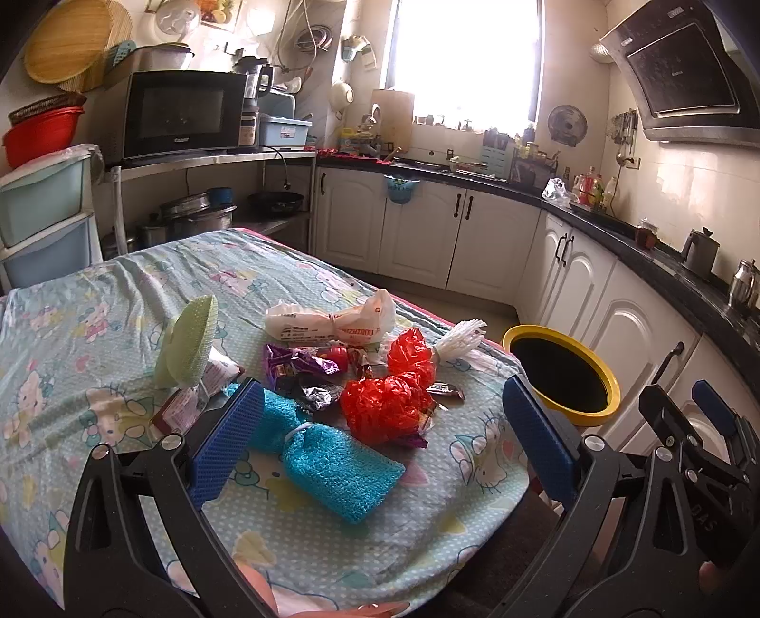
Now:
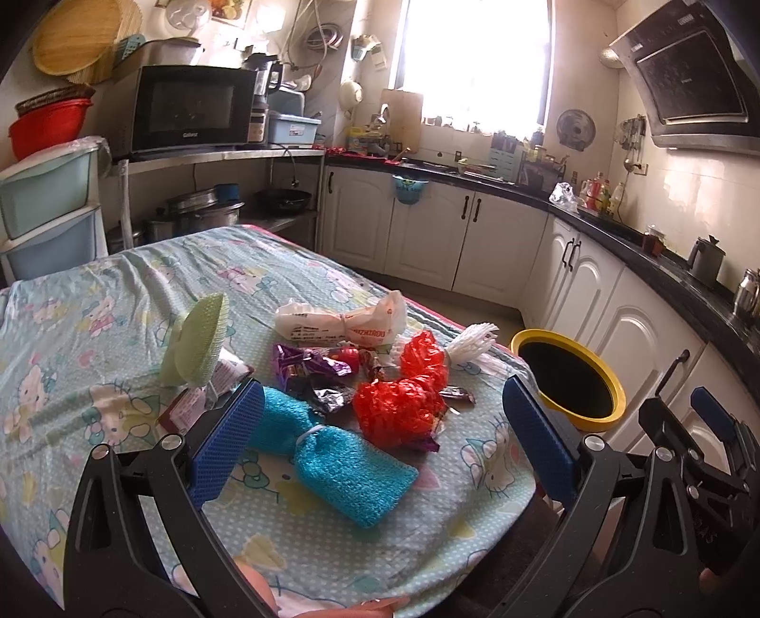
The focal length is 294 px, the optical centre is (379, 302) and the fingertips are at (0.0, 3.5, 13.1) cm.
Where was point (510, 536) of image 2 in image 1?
[502, 532]
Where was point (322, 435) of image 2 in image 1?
[310, 432]
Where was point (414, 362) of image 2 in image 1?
[401, 359]
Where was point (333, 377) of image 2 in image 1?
[322, 376]
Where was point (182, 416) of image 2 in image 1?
[174, 416]
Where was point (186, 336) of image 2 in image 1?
[177, 338]
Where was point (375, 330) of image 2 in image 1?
[363, 329]
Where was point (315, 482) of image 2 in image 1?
[303, 479]
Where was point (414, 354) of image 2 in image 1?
[401, 351]
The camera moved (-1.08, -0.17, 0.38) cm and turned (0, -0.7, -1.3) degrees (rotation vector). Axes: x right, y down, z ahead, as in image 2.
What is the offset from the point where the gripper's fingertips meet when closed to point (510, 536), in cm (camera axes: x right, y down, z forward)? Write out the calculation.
Same point in image 1: (502, 532)
Lens distortion: too large to triangulate
Depth by eye ~ 20.7 cm
Right of the camera ~ 13.5 cm
Down from the camera ~ 24.2 cm
Offset = (right, down, depth) - fingertips = (13.5, 24.2, 20.7) - (0.0, 3.5, 13.1) = (13.5, 20.7, 7.6) cm
Would the fingertips close on that exact spot? no
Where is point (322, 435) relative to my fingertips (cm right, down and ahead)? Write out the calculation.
Same point in image 1: (310, 432)
Lens distortion: too large to triangulate
Depth by eye ~ 21.3 cm
Right of the camera ~ -4.5 cm
Down from the camera ~ 10.5 cm
Offset = (right, down, depth) - fingertips = (-4.5, 10.5, 21.3) - (0.0, 3.5, 13.1) = (-4.5, 7.0, 8.2) cm
Would the fingertips close on that exact spot? no
